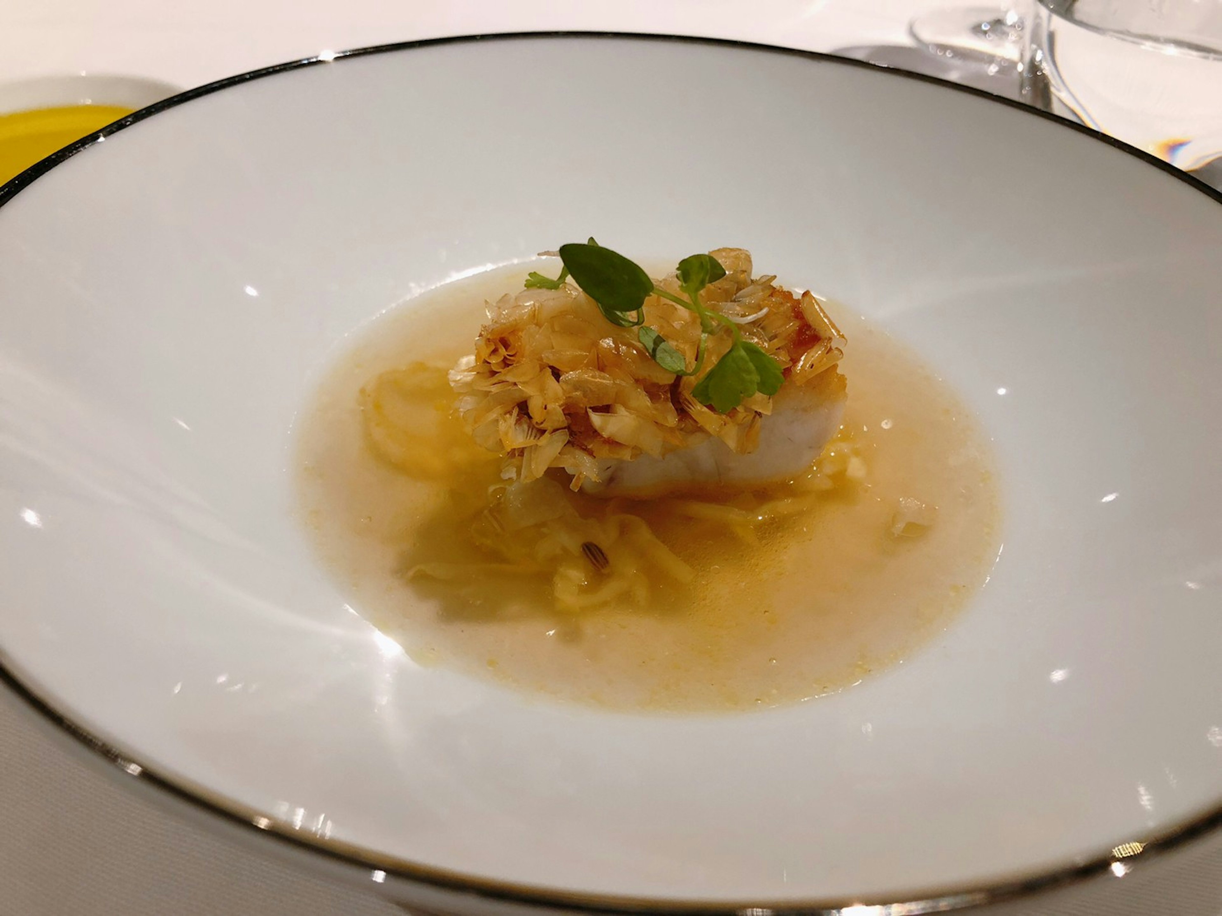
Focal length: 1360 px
Q: Quick one: depth of the green herb leaf at pixel (607,277), in millimetres?
A: Roughly 233 mm.
Q: Quick one: depth of the surface at (1220,233), in millimetres?
A: Roughly 247 mm.
Q: Quick one: depth of the microgreen sprig at pixel (628,310), in millimetres?
A: Roughly 237 mm.
Q: Quick one: depth of the surface at (366,398), in millimetres?
A: Roughly 280 mm.
Q: Quick one: depth of the surface at (440,487), in millimetres?
A: Roughly 266 mm.
Q: Quick one: depth of the surface at (919,388), in millimetres?
A: Roughly 289 mm.
Q: What's the straight distance from the surface at (1220,233) over to the microgreen sprig at pixel (628,310), in millimetres?
A: Roughly 110 mm.
